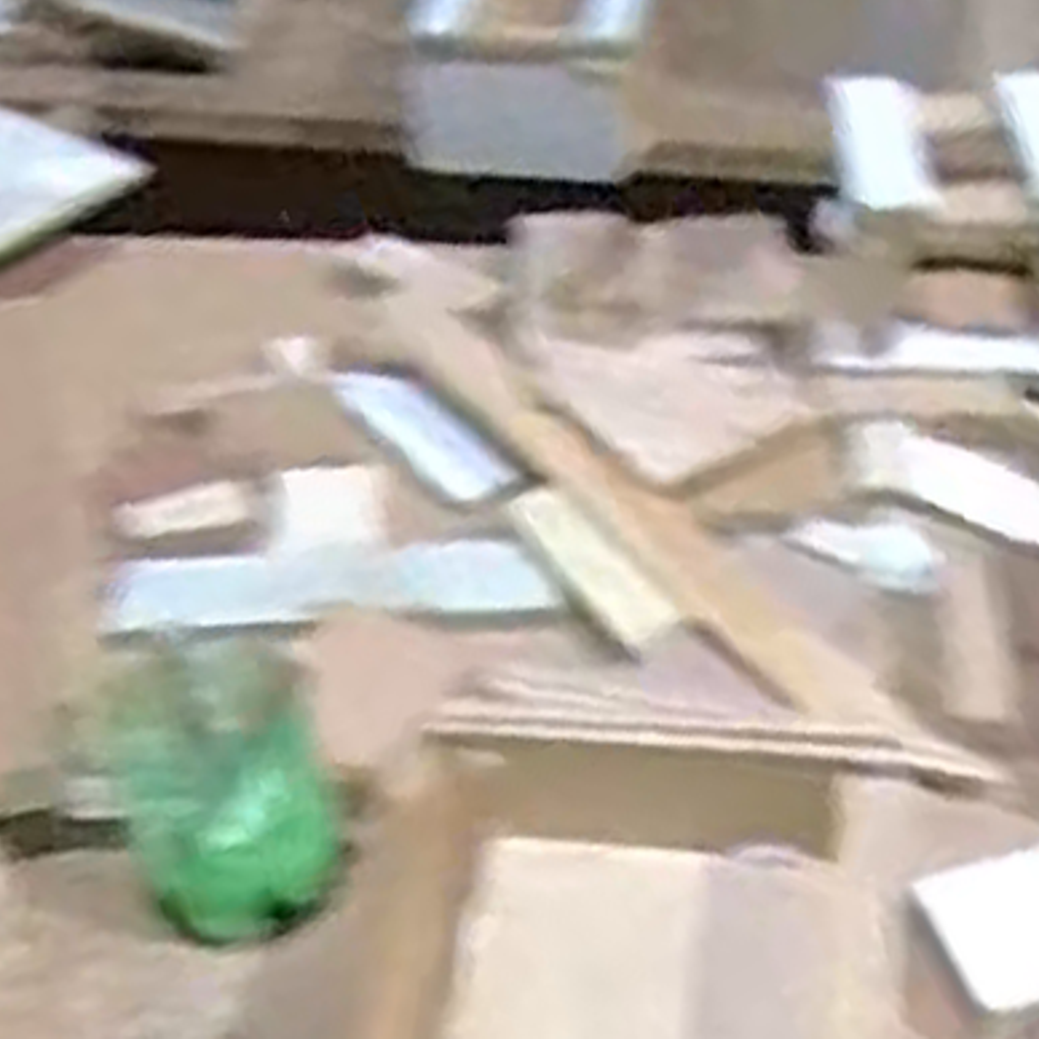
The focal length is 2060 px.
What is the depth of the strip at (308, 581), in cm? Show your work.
Opposite edges: (104, 596), (546, 576)
Real size: about 14.9 cm
Size in the image = sqrt((546 - 104)^2 + (596 - 576)^2) = 442 px
Distance = focal length * real size / size in the image = 2060 * 14.9 / 442 = 69.4 cm
